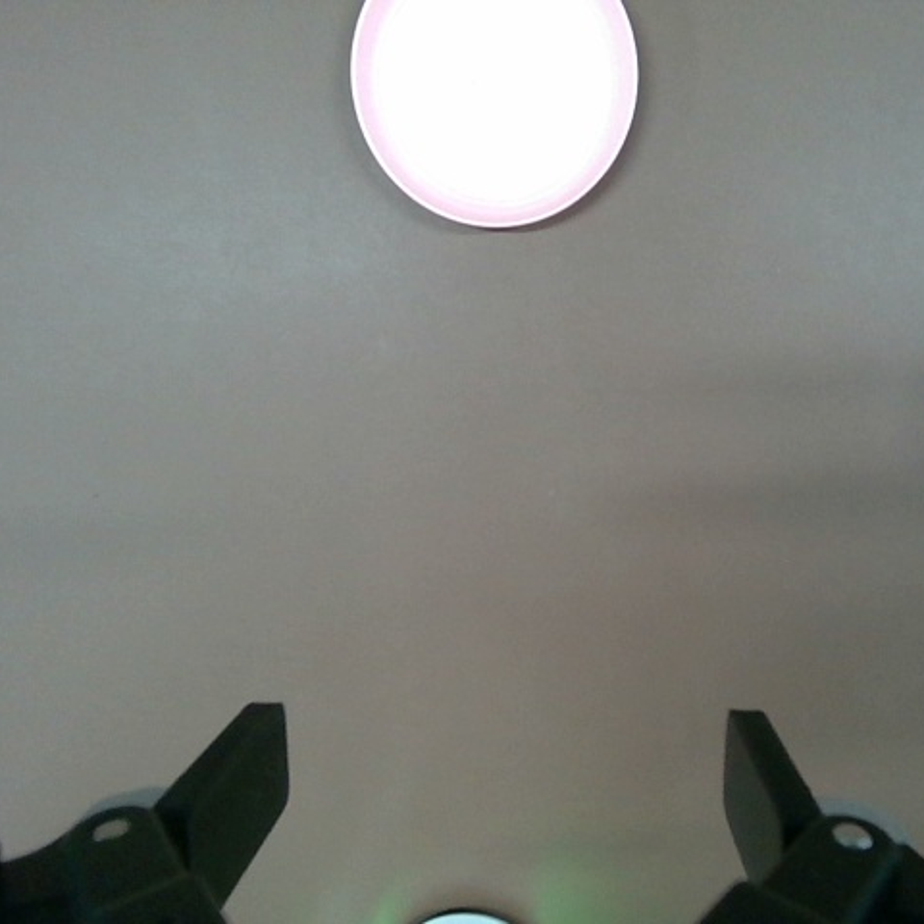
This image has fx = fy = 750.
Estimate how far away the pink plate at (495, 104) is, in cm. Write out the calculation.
Physical span ≈ 19.3 cm
Opposite edges: (357, 113), (632, 113)
Span in the image = 632 − 357 = 275 px
Distance = focal length × physical span / span in the image = 750 × 19.3 / 275 = 52.6 cm
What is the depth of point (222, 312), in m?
0.567
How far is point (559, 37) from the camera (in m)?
0.523
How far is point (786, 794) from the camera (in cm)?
11.7
